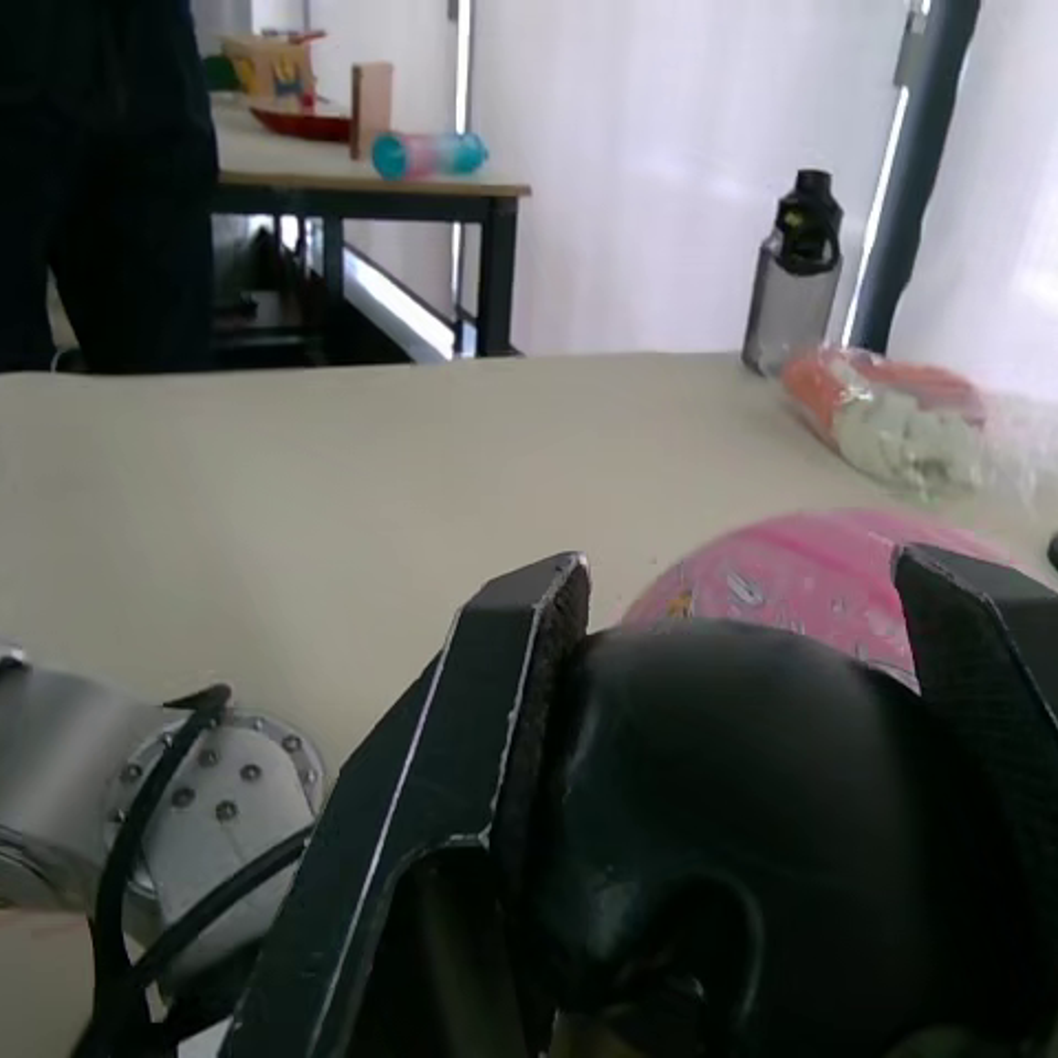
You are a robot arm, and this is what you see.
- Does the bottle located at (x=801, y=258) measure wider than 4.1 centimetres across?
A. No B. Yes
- B. Yes
